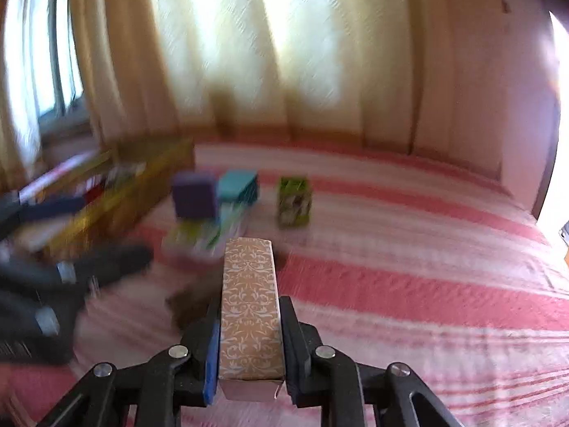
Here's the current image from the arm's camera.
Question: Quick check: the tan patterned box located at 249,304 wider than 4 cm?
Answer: no

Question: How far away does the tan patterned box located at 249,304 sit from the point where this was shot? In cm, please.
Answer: That's 10.5 cm.

